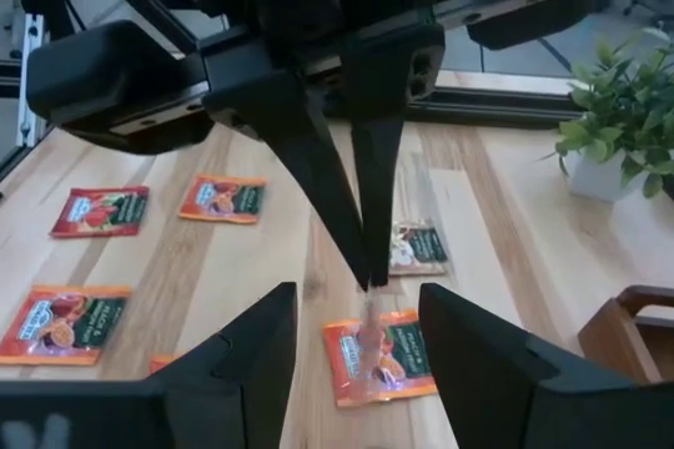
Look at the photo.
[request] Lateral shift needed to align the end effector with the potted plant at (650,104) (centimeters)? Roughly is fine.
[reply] 28 cm to the right
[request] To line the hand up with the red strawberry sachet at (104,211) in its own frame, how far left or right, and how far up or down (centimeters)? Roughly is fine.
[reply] 22 cm to the left and 7 cm down
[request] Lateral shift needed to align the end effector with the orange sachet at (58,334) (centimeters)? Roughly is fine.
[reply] 20 cm to the left
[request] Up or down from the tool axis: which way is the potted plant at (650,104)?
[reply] up
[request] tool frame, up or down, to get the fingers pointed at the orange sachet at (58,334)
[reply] down
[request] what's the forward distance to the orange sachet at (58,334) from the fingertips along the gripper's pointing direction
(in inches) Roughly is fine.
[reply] 6 in
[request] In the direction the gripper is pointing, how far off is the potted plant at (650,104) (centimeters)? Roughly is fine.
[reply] 27 cm
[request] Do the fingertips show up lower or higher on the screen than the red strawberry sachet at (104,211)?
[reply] lower
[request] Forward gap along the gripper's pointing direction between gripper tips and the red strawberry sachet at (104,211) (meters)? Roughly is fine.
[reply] 0.27 m
